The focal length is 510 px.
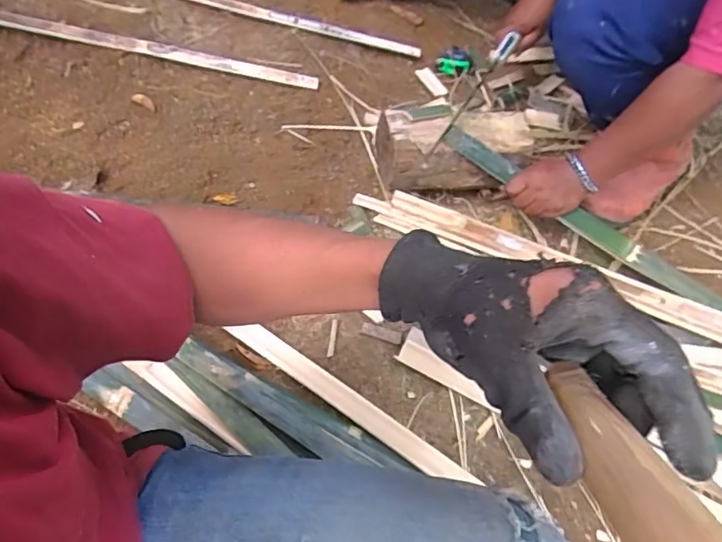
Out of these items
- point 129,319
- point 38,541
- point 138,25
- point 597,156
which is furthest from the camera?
point 138,25

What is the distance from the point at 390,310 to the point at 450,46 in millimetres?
1042

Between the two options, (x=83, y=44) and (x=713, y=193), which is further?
(x=713, y=193)

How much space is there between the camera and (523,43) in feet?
3.298

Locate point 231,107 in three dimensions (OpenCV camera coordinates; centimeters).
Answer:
(-25.7, -32.2, 99.4)

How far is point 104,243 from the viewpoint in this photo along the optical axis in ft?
0.883

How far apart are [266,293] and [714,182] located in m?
1.143

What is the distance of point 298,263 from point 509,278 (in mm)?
124

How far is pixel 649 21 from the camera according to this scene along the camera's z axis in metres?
0.765

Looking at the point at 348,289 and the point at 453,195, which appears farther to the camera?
the point at 453,195

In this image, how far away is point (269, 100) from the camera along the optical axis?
1024 mm

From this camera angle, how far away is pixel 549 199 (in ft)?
2.829

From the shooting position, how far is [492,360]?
0.249 meters

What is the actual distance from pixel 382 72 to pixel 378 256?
944 mm

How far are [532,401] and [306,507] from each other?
163mm

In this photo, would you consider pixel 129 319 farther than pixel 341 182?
No

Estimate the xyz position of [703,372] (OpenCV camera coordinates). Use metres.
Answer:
(0.529, 0.159, 0.834)

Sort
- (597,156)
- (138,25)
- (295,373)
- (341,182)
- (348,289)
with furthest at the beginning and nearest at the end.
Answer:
1. (138,25)
2. (341,182)
3. (597,156)
4. (295,373)
5. (348,289)

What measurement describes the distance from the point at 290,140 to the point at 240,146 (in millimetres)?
96

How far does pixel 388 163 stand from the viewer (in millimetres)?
853

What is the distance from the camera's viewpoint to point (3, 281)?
0.177 m

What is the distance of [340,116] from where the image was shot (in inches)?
40.30

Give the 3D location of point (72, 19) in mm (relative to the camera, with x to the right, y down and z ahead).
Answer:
(-643, -559, 1090)
